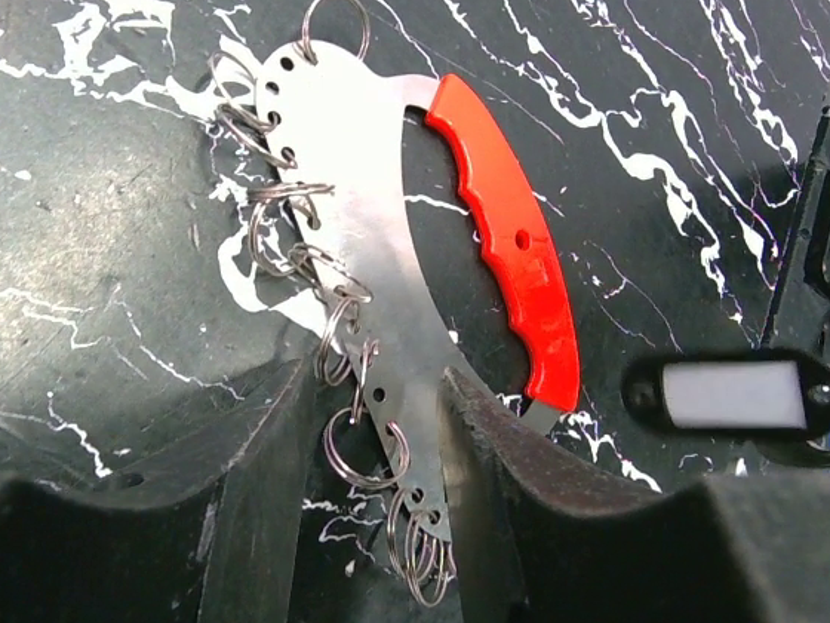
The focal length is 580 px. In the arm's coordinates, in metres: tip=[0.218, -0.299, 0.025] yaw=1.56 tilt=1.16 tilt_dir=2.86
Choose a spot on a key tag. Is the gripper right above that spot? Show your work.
Key tag: pixel (767, 393)
Where the gripper would land: (353, 384)
Gap right in the picture ≈ 0.065 m
Gap up in the picture ≈ -0.004 m
Picture right, in the arm's axes = (cos(yaw), sin(yaw)) = (cos(1.56), sin(1.56)) = (0.011, 1.000)
Picture up, in the arm's axes = (-sin(yaw), cos(yaw)) = (-1.000, 0.011)
Move = gap right × picture right + gap up × picture up = 0.065 × (0.011, 1.000) + (-0.004) × (-1.000, 0.011) = (0.005, 0.065) m
New position = tip + move = (0.218, -0.299) + (0.005, 0.065) = (0.223, -0.234) m
Length of the move = √(0.005² + 0.065²) = 0.065 m
Lined up (within 0.02 m)? 0.065 ≥ 0.02, so no
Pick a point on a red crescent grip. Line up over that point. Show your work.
Red crescent grip: pixel (519, 252)
Where the gripper would land: (353, 384)
Gap right in the picture ≈ 0.059 m
Gap up in the picture ≈ 0.046 m
Picture right, in the arm's axes = (cos(yaw), sin(yaw)) = (cos(1.56), sin(1.56)) = (0.011, 1.000)
Picture up, in the arm's axes = (-sin(yaw), cos(yaw)) = (-1.000, 0.011)
Move = gap right × picture right + gap up × picture up = 0.059 × (0.011, 1.000) + 0.046 × (-1.000, 0.011) = (-0.045, 0.060) m
New position = tip + move = (0.218, -0.299) + (-0.045, 0.060) = (0.173, -0.239) m
Length of the move = √((-0.045)² + 0.060²) = 0.075 m
Lined up before moving (within 0.02 m)? 0.075 ≥ 0.02, so no
